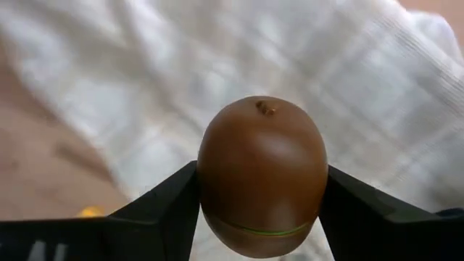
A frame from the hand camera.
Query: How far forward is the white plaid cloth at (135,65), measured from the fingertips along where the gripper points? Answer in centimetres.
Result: Counting only the direction the gripper points, the white plaid cloth at (135,65) is ahead of the jaw tips by 10.3 centimetres.
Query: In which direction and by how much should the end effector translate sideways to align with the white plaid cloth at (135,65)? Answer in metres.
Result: Laterally, the white plaid cloth at (135,65) lies away from the gripper tips by 0.094 metres left.
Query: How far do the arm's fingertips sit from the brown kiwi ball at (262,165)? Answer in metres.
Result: The straight-line distance between the gripper tips and the brown kiwi ball at (262,165) is 0.038 metres.
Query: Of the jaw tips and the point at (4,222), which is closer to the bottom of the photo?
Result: The point at (4,222) is closer to the bottom edge than the jaw tips.
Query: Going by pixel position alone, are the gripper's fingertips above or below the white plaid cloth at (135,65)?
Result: In the camera image, the gripper's fingertips are below the white plaid cloth at (135,65).
